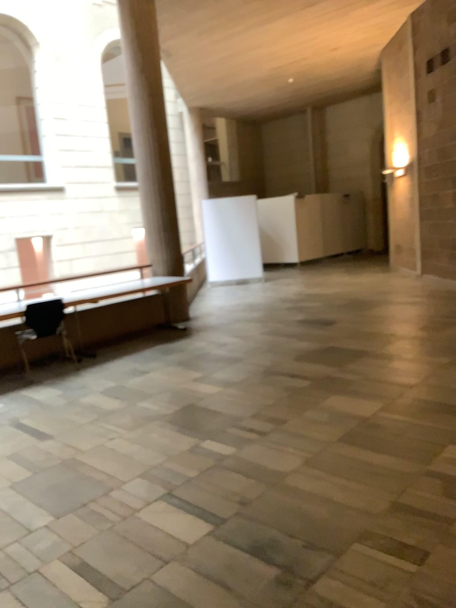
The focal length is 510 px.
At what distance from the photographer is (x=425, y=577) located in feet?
6.71

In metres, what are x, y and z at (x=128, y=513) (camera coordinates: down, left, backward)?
(1.10, 0.53, -2.68)

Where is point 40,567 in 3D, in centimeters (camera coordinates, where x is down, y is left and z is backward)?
(120, 85, -232)

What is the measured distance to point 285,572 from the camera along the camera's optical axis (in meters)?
2.13

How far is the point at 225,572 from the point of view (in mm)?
2168

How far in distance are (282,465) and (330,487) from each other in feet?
1.21

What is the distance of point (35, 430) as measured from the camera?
394 centimetres

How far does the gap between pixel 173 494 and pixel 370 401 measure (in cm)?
178

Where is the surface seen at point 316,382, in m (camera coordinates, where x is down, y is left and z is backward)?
(0.69, -0.75, -4.43)

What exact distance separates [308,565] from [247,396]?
213 cm

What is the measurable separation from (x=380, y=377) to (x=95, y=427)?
2380mm

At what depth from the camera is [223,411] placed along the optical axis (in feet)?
13.1

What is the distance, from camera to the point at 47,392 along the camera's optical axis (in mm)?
4852

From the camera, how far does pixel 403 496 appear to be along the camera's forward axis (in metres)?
2.61

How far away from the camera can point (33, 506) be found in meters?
2.85

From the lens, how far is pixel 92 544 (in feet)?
8.05

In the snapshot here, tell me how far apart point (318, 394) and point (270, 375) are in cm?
67
